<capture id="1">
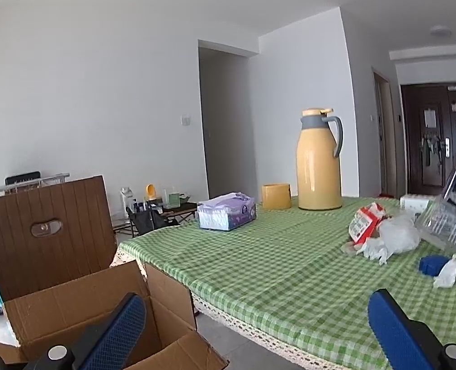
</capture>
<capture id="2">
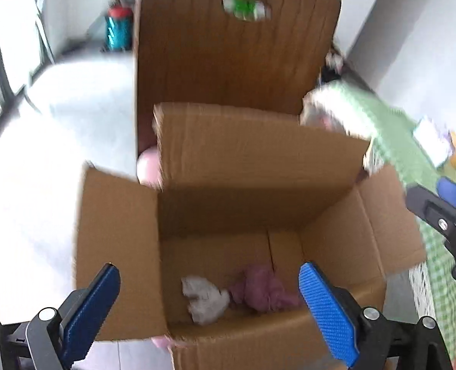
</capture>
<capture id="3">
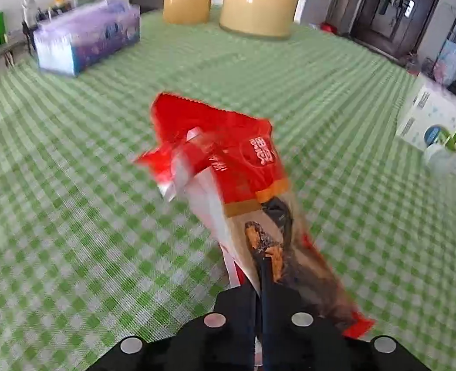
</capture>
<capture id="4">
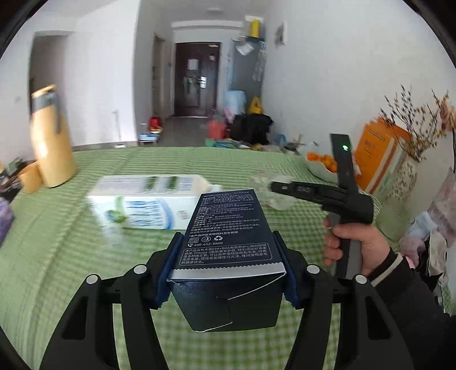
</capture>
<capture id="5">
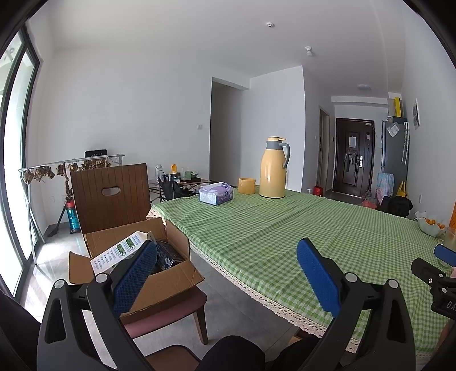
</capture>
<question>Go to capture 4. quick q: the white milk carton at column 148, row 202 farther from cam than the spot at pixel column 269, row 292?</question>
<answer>Yes</answer>
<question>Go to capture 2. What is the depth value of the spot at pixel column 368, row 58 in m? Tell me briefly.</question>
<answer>About 2.876 meters.</answer>
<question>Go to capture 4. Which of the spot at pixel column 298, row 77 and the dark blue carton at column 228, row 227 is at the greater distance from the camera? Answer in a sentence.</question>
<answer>I think the spot at pixel column 298, row 77.</answer>
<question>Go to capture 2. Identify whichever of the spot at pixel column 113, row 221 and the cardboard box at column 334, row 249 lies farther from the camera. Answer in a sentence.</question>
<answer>That would be the cardboard box at column 334, row 249.</answer>
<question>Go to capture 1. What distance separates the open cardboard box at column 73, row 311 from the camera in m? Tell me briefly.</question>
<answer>Depth: 0.414 meters.</answer>
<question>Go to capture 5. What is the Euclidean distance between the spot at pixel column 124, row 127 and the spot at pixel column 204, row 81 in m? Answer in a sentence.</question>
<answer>I'd say 1.683 meters.</answer>
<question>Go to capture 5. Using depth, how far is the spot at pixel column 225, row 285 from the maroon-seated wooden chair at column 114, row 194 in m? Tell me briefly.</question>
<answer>Around 1.026 meters, point to point.</answer>
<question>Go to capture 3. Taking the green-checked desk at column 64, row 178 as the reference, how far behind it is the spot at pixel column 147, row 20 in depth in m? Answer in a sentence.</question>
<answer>The spot at pixel column 147, row 20 sits 0.276 meters further back.</answer>
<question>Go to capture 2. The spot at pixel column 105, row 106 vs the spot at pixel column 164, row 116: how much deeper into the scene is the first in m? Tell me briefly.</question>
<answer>Roughly 1.045 meters farther from the camera.</answer>
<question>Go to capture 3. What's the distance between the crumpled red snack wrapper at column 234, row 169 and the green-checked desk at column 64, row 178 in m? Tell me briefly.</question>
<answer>Roughly 0.137 meters in a straight line.</answer>
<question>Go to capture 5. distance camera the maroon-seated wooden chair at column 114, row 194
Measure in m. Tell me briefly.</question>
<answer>Roughly 0.687 meters from the viewpoint.</answer>
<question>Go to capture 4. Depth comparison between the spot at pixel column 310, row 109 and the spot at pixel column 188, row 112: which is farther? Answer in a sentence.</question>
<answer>I'd go with the spot at pixel column 188, row 112.</answer>
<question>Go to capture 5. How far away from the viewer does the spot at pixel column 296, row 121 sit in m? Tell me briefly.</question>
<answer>2.839 meters.</answer>
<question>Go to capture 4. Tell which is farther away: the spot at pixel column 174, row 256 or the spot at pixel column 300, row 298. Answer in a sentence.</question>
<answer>The spot at pixel column 174, row 256 is the more distant one.</answer>
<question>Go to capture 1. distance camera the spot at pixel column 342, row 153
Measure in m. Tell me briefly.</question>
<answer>Roughly 2.980 meters.</answer>
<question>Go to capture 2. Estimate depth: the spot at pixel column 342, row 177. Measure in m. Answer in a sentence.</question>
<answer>I'd say 0.335 meters.</answer>
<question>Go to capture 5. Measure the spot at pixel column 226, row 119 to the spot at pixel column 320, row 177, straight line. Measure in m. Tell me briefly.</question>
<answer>2.695 meters or so.</answer>
